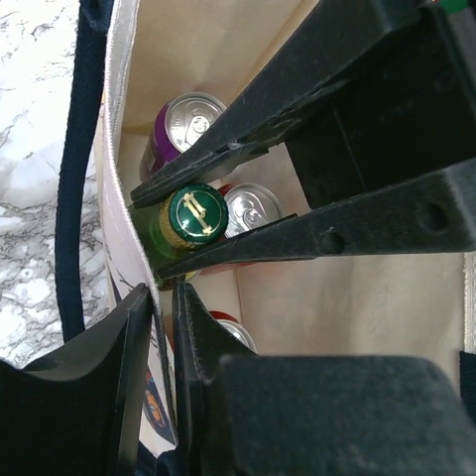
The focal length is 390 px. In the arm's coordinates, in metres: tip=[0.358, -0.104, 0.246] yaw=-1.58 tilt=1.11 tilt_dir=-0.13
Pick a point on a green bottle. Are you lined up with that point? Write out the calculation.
Green bottle: at (191, 218)
Where the gripper would land, going straight down: (114, 313)
Error right in the image ≈ 0.011 m
Error up in the image ≈ 0.029 m
Image right, in the arm's axes = (cos(yaw), sin(yaw)) = (cos(-1.58), sin(-1.58)) = (-0.009, -1.000)
Image up, in the arm's axes = (-sin(yaw), cos(yaw)) = (1.000, -0.009)
Move = error right × image right + error up × image up = 0.011 × (-0.009, -1.000) + 0.029 × (1.000, -0.009) = (0.029, -0.011) m
New position = tip + move = (0.358, -0.104) + (0.029, -0.011) = (0.387, -0.115) m
Length of the move = √(0.029² + (-0.011)²) = 0.031 m
Lined up (within 0.02 m)? 0.031 ≥ 0.02, so no
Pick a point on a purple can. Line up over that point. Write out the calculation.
Purple can: at (189, 114)
Where the gripper would land, going straight down: (114, 313)
Error right in the image ≈ 0.041 m
Error up in the image ≈ 0.142 m
Image right, in the arm's axes = (cos(yaw), sin(yaw)) = (cos(-1.58), sin(-1.58)) = (-0.009, -1.000)
Image up, in the arm's axes = (-sin(yaw), cos(yaw)) = (1.000, -0.009)
Move = error right × image right + error up × image up = 0.041 × (-0.009, -1.000) + 0.142 × (1.000, -0.009) = (0.142, -0.042) m
New position = tip + move = (0.358, -0.104) + (0.142, -0.042) = (0.500, -0.146) m
Length of the move = √(0.142² + (-0.042)²) = 0.148 m
Lined up before the move (within 0.02 m)? 0.148 ≥ 0.02, so no
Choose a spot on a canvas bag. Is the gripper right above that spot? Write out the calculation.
Canvas bag: at (414, 304)
Where the gripper would land, going straight down: (114, 313)
Error right in the image ≈ 0.179 m
Error up in the image ≈ 0.001 m
Image right, in the arm's axes = (cos(yaw), sin(yaw)) = (cos(-1.58), sin(-1.58)) = (-0.009, -1.000)
Image up, in the arm's axes = (-sin(yaw), cos(yaw)) = (1.000, -0.009)
Move = error right × image right + error up × image up = 0.179 × (-0.009, -1.000) + 0.001 × (1.000, -0.009) = (-0.001, -0.179) m
New position = tip + move = (0.358, -0.104) + (-0.001, -0.179) = (0.357, -0.283) m
Length of the move = √((-0.001)² + (-0.179)²) = 0.179 m
Lined up (within 0.02 m)? 0.179 ≥ 0.02, so no
